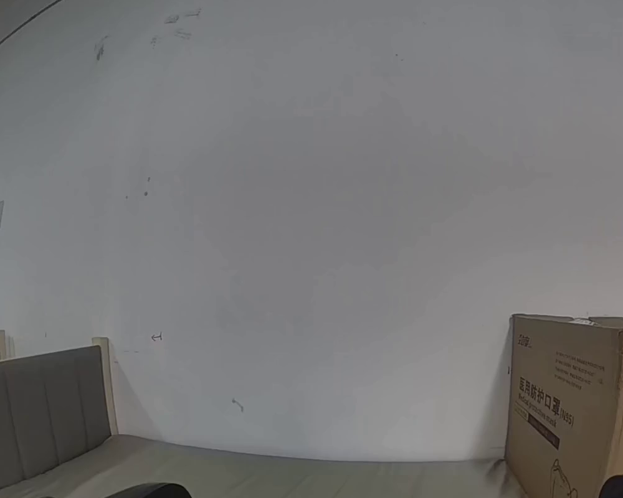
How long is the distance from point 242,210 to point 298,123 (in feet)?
1.19

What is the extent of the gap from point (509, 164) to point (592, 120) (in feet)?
1.43

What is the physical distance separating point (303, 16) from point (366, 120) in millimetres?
617

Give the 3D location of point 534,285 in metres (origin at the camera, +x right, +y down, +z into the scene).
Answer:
(0.719, 0.098, 0.992)

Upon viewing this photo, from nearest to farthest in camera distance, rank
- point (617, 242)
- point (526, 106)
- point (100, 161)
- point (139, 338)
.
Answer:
1. point (617, 242)
2. point (526, 106)
3. point (139, 338)
4. point (100, 161)

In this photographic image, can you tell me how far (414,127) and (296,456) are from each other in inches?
47.36

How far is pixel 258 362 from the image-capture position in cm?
115.3

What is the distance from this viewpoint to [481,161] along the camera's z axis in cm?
109.0

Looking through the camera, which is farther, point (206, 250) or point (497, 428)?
point (206, 250)

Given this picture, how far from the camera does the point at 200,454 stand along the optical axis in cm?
106.8

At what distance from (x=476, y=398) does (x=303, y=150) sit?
3.365ft

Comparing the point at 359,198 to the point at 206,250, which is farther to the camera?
the point at 206,250

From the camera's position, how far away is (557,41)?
1.09 meters

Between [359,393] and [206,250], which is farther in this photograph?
[206,250]

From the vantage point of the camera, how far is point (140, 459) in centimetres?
98.4

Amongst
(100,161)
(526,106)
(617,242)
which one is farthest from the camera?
(100,161)

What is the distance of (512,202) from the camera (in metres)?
1.05

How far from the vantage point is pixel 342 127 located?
3.991ft

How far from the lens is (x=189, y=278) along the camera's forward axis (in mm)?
1253

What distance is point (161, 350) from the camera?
4.070 ft

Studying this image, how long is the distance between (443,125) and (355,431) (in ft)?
3.57

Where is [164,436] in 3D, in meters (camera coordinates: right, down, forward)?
(-0.609, 0.683, 1.190)

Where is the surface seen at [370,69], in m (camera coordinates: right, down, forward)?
(0.186, -0.682, 1.235)
